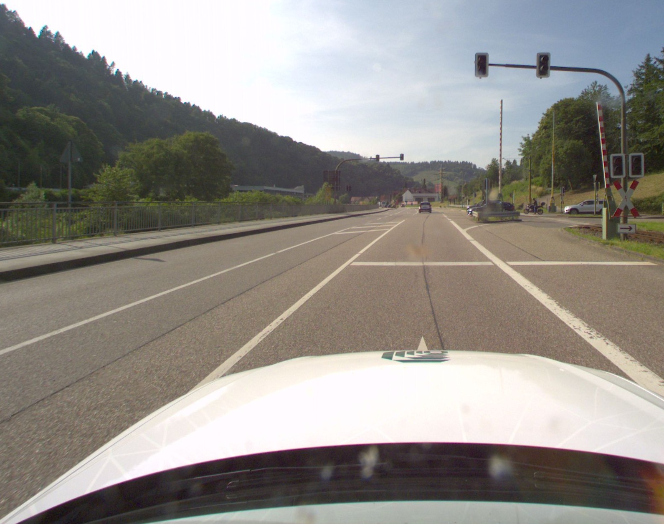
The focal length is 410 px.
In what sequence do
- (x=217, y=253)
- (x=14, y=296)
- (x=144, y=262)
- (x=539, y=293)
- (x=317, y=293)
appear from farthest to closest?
(x=217, y=253) → (x=144, y=262) → (x=14, y=296) → (x=317, y=293) → (x=539, y=293)

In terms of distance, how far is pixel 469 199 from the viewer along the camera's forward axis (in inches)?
2941

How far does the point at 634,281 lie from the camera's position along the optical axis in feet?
21.5

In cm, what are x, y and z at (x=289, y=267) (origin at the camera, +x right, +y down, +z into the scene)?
(-88, 8, 978)

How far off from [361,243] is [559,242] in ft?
23.1

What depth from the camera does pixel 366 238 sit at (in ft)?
54.1

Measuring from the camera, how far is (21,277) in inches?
374

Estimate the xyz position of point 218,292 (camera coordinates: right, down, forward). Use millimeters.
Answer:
(-1811, 460, 7450)

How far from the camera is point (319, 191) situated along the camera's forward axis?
1916 inches

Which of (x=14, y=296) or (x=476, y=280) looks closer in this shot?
(x=476, y=280)

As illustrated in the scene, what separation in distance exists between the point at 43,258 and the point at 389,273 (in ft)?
26.7

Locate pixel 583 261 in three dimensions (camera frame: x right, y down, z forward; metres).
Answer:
(6.03, 0.06, 8.91)

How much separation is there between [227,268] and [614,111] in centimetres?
7116

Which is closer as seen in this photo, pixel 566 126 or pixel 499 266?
pixel 499 266

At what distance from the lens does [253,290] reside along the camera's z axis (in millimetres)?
7457

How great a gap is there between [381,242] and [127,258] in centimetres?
764

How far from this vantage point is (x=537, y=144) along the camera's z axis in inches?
2679

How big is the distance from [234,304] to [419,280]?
3207 mm

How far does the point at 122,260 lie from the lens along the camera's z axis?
38.6 ft

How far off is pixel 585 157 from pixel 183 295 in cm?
6490

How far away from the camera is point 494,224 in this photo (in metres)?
23.8

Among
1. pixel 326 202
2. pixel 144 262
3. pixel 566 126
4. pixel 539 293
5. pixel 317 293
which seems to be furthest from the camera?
pixel 566 126

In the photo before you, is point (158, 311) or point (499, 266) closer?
point (158, 311)
